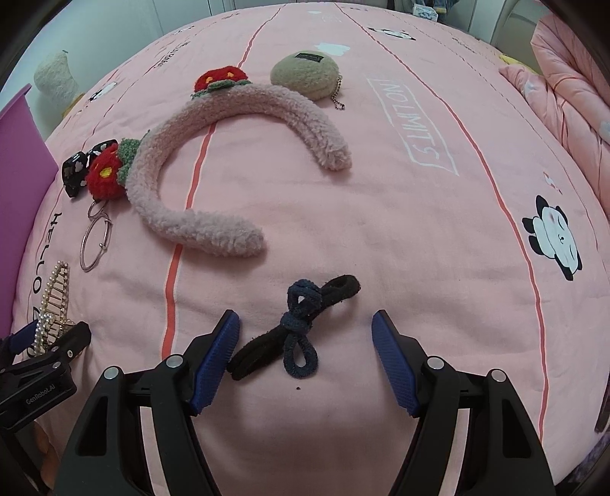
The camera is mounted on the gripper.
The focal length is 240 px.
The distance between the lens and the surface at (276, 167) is 14.8 cm.
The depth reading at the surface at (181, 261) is 12.5 cm.
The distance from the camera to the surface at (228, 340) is 9.6 cm.
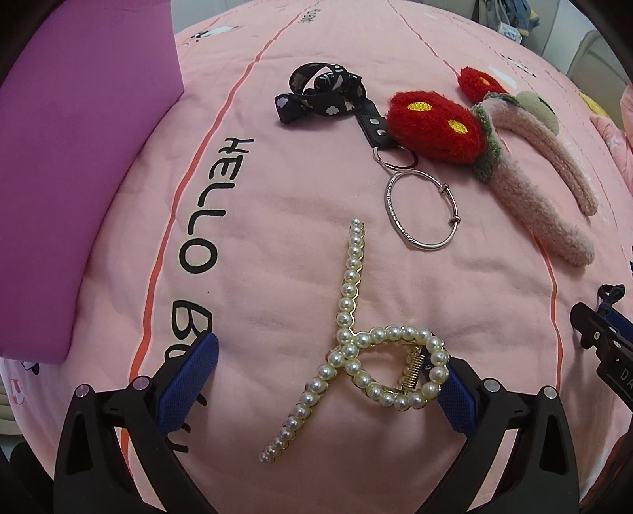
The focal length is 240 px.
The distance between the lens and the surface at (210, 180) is 13.5 cm.
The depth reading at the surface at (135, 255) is 11.7 cm.
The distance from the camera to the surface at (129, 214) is 12.7 cm.
